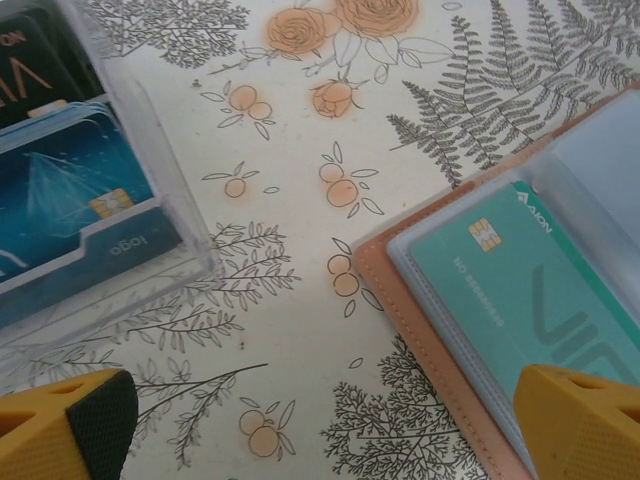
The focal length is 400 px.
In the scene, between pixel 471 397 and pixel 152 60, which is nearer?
pixel 471 397

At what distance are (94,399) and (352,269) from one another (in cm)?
9.5

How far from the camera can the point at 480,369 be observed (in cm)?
13.2

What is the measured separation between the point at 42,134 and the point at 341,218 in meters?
0.100

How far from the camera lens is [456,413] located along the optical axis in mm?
134

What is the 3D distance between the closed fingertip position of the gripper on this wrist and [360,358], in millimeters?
51

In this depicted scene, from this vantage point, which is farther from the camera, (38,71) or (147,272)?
(147,272)

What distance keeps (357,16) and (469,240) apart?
0.119m

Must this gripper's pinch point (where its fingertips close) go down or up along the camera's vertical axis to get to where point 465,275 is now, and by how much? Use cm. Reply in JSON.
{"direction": "up", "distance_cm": 2.2}

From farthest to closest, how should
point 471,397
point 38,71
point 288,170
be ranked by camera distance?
1. point 288,170
2. point 471,397
3. point 38,71

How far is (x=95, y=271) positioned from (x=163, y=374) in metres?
0.044

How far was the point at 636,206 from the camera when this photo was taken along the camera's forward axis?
0.154 m

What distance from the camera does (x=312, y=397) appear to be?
138mm

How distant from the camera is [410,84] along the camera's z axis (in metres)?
0.174

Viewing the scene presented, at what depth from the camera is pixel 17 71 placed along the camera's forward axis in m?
0.110

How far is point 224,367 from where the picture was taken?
0.140 meters

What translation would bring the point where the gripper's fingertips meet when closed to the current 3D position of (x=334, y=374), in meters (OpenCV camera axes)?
(0.005, 0.013, 0.047)

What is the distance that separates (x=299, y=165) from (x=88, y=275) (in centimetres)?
8.9

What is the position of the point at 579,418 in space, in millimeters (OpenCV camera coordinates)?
(49, 33, 72)

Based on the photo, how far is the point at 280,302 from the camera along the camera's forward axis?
14.7 cm

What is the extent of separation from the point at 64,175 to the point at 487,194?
0.141 meters

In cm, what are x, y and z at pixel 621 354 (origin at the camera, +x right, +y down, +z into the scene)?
(10.5, 3.9, 13.4)

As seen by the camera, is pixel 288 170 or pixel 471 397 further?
pixel 288 170

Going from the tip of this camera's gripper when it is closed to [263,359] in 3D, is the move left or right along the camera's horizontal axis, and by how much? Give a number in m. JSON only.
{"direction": "left", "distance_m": 0.021}

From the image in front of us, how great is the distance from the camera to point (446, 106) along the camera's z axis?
171 millimetres

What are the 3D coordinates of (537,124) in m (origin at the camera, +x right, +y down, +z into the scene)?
(0.096, -0.050, 0.170)

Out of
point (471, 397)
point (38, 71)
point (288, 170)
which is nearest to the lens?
point (38, 71)
